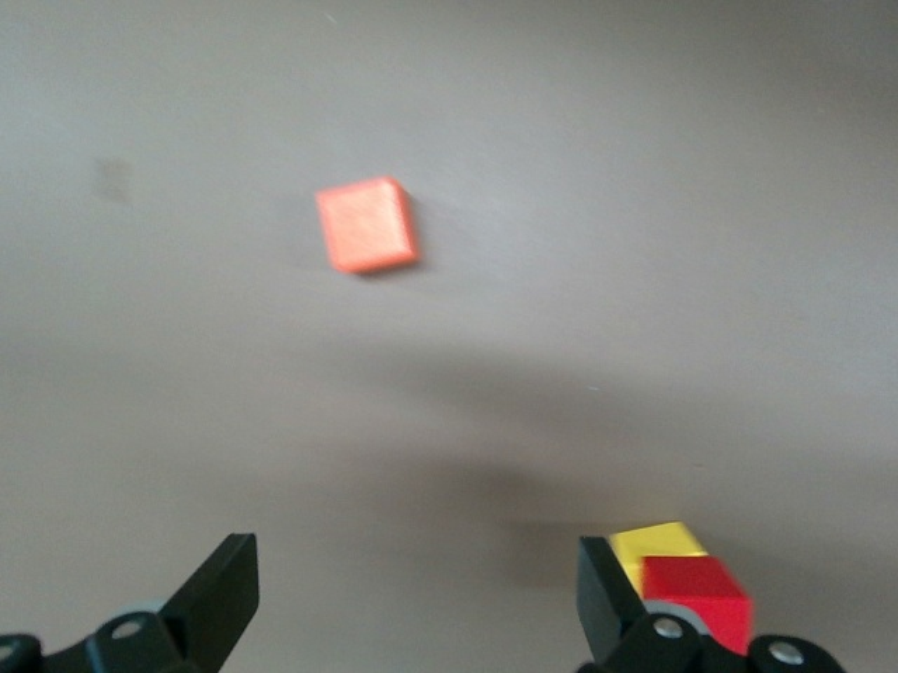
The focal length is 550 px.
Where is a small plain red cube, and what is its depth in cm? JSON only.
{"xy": [366, 216], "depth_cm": 33.7}
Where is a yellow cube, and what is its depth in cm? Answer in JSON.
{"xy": [671, 539], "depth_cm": 38.0}
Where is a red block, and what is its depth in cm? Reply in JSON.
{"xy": [696, 582], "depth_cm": 32.6}
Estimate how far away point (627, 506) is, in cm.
40.1
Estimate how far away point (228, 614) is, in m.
0.132
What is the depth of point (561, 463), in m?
0.400
